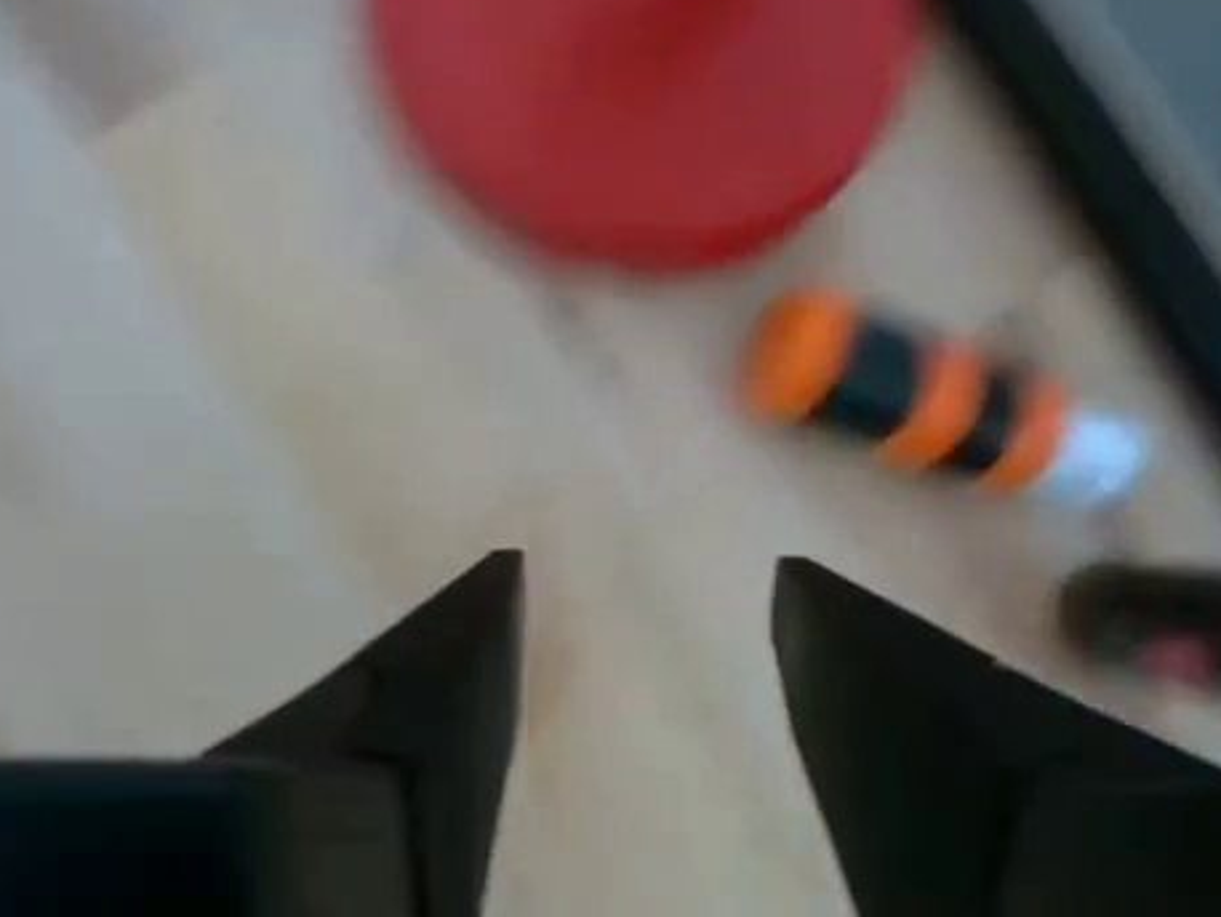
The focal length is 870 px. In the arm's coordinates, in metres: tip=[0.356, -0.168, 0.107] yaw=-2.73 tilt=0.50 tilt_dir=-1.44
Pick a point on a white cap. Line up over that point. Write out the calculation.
White cap: pixel (1089, 478)
Where the gripper would land: (545, 569)
Error right in the image ≈ 0.147 m
Error up in the image ≈ 0.025 m
Image right, in the arm's axes = (cos(yaw), sin(yaw)) = (cos(-2.73), sin(-2.73)) = (-0.916, -0.400)
Image up, in the arm's axes = (-sin(yaw), cos(yaw)) = (0.400, -0.916)
Move = error right · image right + error up · image up = 0.147 · (-0.916, -0.400) + 0.025 · (0.400, -0.916) = (-0.125, -0.082) m
Target = tip + move = (0.356, -0.168) + (-0.125, -0.082) = (0.231, -0.250) m
Distance to move = √((-0.125)² + (-0.082)²) = 0.149 m
Lined up before moving (within 0.02 m)? 0.149 ≥ 0.02, so no
